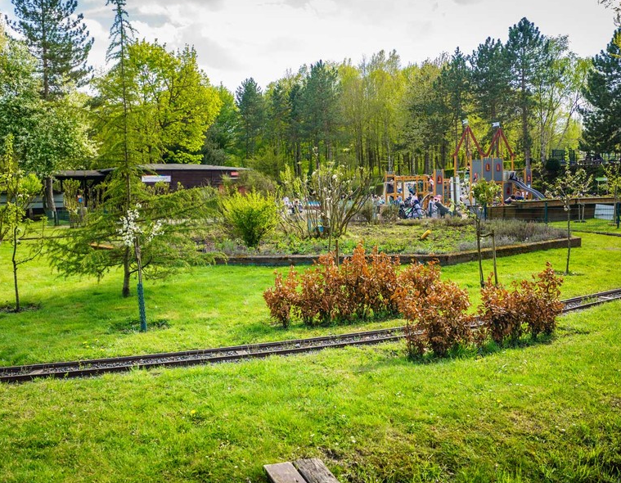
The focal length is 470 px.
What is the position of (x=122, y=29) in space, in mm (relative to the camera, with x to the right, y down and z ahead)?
(-4140, -4656, 10036)

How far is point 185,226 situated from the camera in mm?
10670

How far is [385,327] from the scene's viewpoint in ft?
28.2

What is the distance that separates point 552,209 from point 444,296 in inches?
859

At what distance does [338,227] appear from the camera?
1748 centimetres

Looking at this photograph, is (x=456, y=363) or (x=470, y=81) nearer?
(x=456, y=363)

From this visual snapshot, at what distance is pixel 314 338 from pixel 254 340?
3.38 ft

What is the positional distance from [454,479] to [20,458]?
12.0ft

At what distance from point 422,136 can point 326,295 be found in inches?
1475

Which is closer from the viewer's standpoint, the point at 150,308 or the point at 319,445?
the point at 319,445

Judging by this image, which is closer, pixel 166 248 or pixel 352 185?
pixel 166 248

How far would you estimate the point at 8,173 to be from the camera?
34.4 feet

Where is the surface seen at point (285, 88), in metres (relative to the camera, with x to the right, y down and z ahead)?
(-3.22, -19.99, 60.62)

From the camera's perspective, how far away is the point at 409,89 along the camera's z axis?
46.3m

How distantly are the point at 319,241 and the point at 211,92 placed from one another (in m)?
28.6

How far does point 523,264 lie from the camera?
1420cm

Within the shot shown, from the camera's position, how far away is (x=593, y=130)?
38.0m

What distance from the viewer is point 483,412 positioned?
15.3 ft

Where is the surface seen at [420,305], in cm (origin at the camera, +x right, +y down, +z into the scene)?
(160, 93, 702)

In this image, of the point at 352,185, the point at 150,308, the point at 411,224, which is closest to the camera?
the point at 150,308

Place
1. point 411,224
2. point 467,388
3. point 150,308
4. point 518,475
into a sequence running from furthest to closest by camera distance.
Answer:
1. point 411,224
2. point 150,308
3. point 467,388
4. point 518,475

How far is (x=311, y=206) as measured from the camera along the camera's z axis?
20.2 metres

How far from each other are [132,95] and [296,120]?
4042cm
